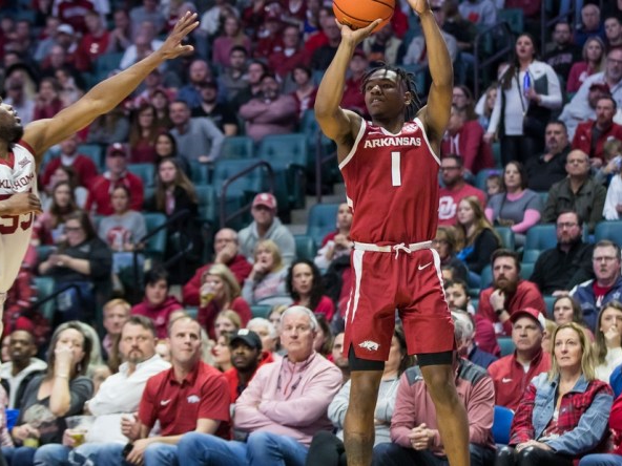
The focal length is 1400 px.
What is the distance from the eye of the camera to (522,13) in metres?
15.7

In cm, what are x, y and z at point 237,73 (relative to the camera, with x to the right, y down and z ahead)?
(-84, -184, 1613)

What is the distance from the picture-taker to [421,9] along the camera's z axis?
6.41m

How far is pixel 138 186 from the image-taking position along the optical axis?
46.3ft

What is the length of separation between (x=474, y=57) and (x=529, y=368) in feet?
20.9

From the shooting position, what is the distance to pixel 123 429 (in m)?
9.25

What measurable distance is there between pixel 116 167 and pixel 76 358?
13.9ft

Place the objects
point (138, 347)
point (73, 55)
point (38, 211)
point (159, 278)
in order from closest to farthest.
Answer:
point (38, 211)
point (138, 347)
point (159, 278)
point (73, 55)

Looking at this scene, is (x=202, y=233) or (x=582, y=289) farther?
(x=202, y=233)

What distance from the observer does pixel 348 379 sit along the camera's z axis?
950cm

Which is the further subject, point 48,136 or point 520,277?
point 520,277

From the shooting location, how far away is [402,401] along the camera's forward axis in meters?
8.33

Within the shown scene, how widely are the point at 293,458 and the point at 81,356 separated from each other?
2236 mm

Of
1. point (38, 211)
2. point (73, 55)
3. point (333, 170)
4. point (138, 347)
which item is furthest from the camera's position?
point (73, 55)

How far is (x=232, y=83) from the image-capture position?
53.0 ft

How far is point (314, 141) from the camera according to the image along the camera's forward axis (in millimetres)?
14742

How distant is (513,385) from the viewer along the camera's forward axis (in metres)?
9.11

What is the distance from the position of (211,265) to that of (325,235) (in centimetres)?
133

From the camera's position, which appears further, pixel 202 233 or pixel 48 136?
pixel 202 233

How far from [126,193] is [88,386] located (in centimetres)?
397

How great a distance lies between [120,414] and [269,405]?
1.19 metres

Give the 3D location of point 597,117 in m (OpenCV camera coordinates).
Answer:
(2.68, -1.08, 13.05)

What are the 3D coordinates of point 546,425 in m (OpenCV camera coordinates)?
(1.42, 1.16, 8.39)
